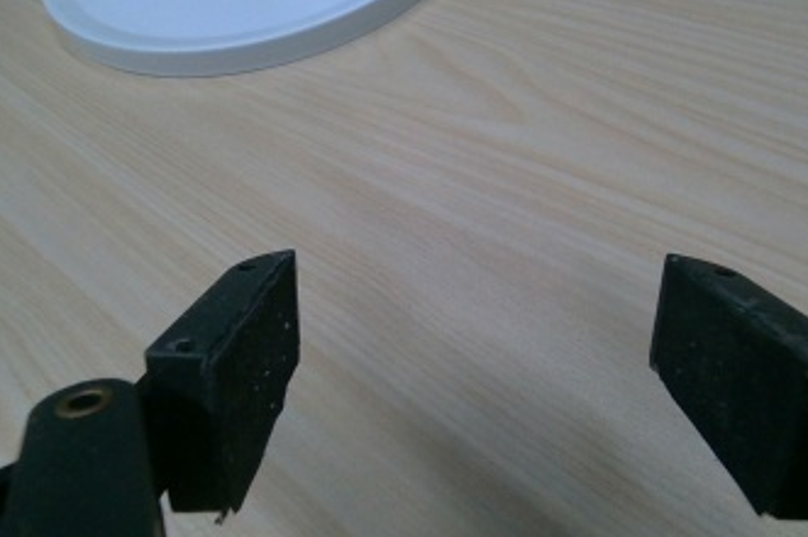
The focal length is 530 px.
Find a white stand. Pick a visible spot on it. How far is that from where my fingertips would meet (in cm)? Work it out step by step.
Where the fingertips would meet: pixel (465, 274), depth ≈ 11.2 cm
White stand: pixel (159, 13), depth ≈ 23.0 cm
Ahead = object depth - fingertip depth = 23.0 - 11.2 = 11.8 cm
Right of the fingertips ≈ -12.4 cm
Down from the fingertips ≈ -10.7 cm
Straight-line distance = sqrt(ahead^2 + right^2 + down^2) = sqrt(11.8^2 + (-12.4)^2 + (-10.7)^2) = 20.2 cm
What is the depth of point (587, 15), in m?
0.217
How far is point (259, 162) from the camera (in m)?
0.187
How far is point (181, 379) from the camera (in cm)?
6.4
